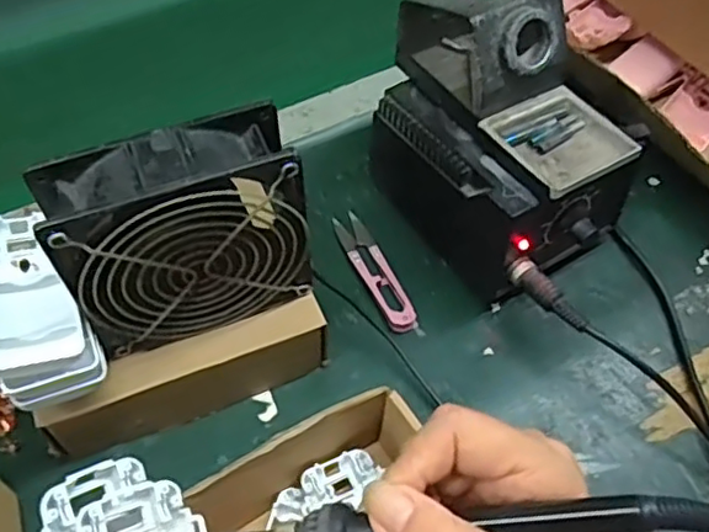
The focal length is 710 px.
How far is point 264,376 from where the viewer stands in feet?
1.427

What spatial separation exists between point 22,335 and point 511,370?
286mm

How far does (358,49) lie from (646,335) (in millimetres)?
431

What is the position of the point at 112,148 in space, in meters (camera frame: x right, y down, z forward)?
(-0.110, -0.054, 0.324)

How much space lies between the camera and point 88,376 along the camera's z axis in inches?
13.85

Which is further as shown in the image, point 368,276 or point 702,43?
point 702,43

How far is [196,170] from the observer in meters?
0.317

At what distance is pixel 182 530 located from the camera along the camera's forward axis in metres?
0.287

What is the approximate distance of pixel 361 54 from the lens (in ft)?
2.449

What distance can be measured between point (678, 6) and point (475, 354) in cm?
32.1

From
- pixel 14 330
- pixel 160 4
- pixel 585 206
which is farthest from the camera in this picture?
pixel 160 4

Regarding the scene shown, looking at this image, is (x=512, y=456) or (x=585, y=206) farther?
(x=585, y=206)

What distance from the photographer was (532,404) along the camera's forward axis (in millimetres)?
445

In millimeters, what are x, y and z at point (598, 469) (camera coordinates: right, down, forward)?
(145, 121, 422)

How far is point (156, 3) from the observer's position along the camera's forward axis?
29.20 inches

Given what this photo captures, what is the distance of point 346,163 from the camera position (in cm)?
55.2

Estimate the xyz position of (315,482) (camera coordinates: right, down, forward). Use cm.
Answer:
(-2.1, 11.6, 38.3)

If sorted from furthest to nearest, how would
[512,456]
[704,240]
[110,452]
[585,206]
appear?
[704,240] > [585,206] > [110,452] > [512,456]

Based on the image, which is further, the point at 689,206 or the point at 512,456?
the point at 689,206

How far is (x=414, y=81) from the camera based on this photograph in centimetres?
48.0

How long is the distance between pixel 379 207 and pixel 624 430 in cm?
22.5

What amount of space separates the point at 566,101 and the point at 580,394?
0.184 metres

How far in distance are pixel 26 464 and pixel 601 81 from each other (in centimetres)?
48.6
